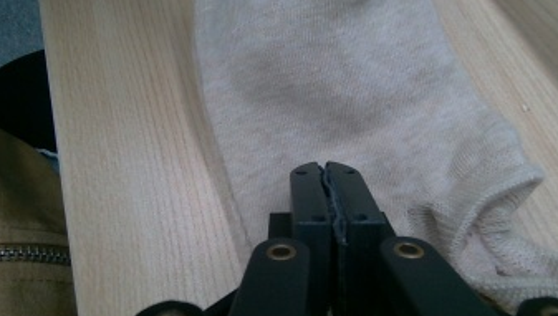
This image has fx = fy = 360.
The estimated depth of the surface at (388, 210) from the camera is 9.8 cm.
Relative to the camera, the surface at (530, 229) sits at a depth of 10.0 cm.
The estimated depth of the surface at (174, 50) from the camera is 14.5 cm.
The distance from the camera to the surface at (280, 179) is 10.3 cm.
The z-distance from the camera to the surface at (68, 100) is 14.0 cm.
